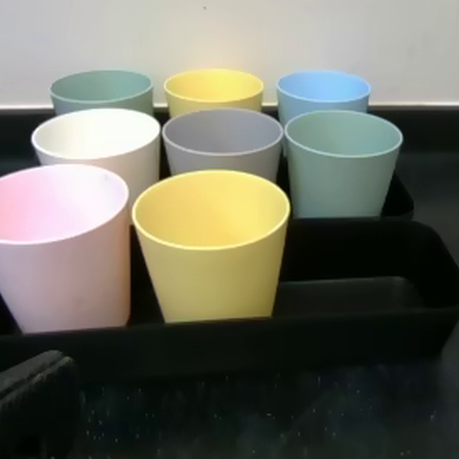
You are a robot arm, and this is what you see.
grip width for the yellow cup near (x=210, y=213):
6.5 centimetres
